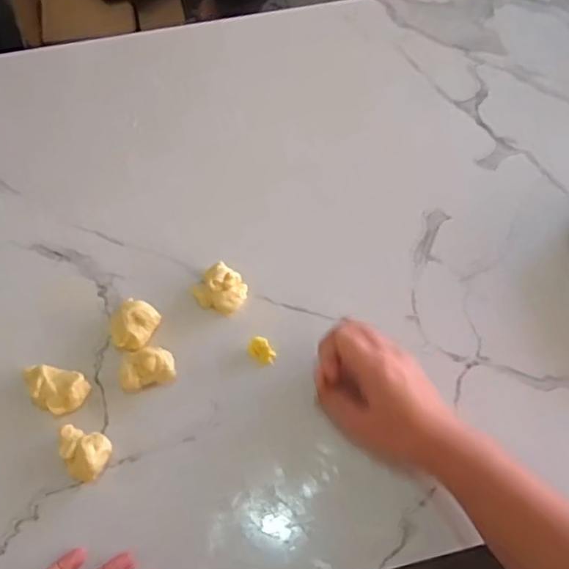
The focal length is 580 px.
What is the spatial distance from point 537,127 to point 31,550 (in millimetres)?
600

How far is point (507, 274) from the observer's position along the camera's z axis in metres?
0.537

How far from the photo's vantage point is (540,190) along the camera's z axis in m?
0.588

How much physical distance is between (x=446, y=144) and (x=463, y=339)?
222 millimetres

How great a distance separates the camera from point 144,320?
471 millimetres

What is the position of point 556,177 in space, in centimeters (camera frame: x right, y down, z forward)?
(26.3, -10.1, 59.4)

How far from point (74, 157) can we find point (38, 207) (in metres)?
0.066

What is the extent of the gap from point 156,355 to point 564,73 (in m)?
0.523

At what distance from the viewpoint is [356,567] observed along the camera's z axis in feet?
1.365

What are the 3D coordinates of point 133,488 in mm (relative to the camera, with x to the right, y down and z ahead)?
(-116, 157, 424)

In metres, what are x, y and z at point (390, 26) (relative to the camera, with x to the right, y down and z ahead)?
(0.117, -0.289, 0.689)

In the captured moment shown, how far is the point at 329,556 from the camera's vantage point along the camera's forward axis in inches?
16.71

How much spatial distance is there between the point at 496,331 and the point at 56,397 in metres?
0.366

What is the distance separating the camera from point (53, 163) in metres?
0.560

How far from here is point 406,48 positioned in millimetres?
670

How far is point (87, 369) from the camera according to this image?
46.4 cm

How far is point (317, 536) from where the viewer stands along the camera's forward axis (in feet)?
1.421

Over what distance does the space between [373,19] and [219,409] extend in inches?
19.24
